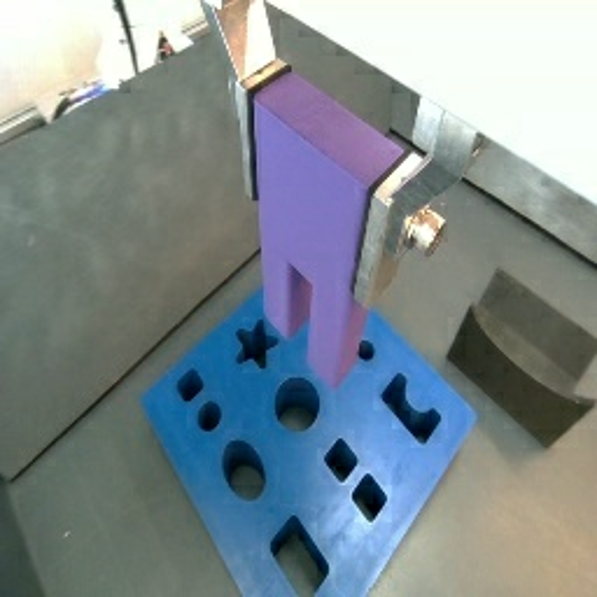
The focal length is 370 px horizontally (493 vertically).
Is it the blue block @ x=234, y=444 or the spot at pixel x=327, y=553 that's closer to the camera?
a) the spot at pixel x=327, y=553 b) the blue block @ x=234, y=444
a)
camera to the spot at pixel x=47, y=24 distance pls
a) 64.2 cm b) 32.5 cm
a)
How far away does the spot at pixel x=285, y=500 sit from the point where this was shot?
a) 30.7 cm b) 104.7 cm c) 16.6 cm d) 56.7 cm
a)
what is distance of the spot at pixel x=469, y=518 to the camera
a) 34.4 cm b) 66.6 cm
a)
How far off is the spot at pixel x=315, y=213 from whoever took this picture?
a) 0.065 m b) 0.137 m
b)
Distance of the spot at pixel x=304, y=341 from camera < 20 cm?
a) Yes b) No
b)
